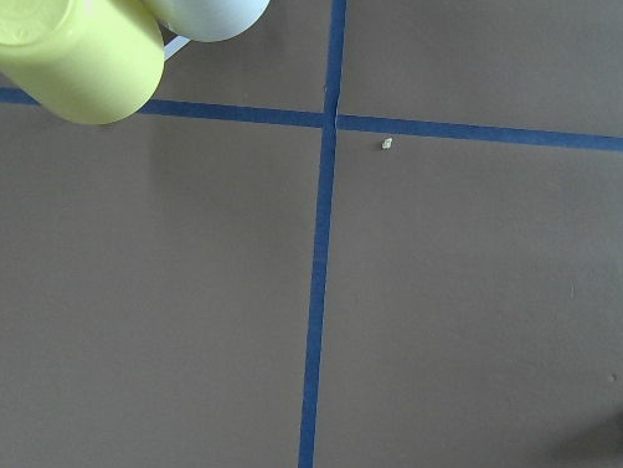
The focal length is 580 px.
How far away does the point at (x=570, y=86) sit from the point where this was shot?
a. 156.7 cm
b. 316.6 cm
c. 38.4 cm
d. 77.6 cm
c. 38.4 cm

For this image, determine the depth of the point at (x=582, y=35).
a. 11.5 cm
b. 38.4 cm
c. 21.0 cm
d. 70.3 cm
b. 38.4 cm

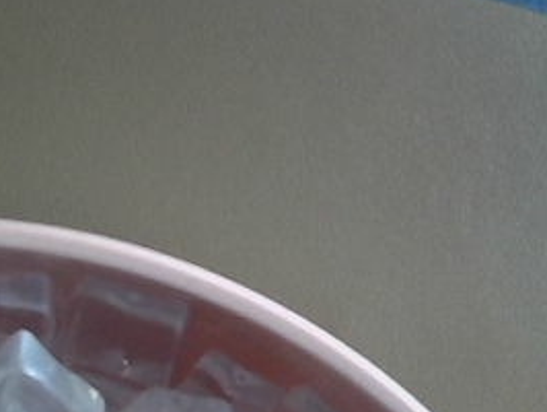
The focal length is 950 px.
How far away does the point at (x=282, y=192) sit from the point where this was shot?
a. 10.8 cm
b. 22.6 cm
b. 22.6 cm

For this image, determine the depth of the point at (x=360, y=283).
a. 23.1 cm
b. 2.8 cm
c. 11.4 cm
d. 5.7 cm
a. 23.1 cm

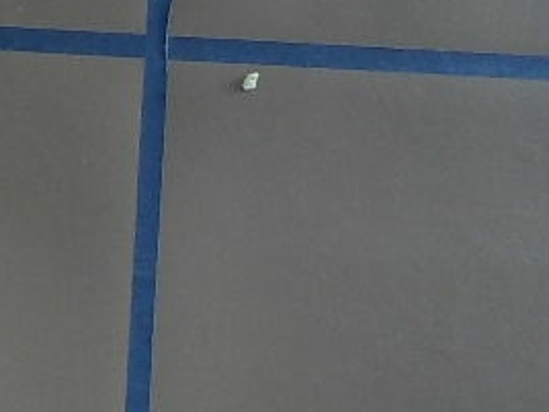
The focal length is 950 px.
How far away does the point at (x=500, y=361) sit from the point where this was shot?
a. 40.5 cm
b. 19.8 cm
a. 40.5 cm

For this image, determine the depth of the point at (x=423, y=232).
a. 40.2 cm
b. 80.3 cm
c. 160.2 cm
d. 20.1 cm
a. 40.2 cm

